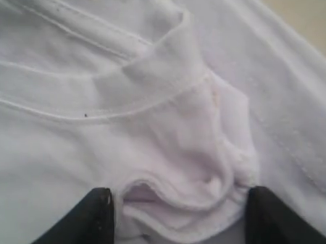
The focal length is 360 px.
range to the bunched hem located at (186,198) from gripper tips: 0.007 m
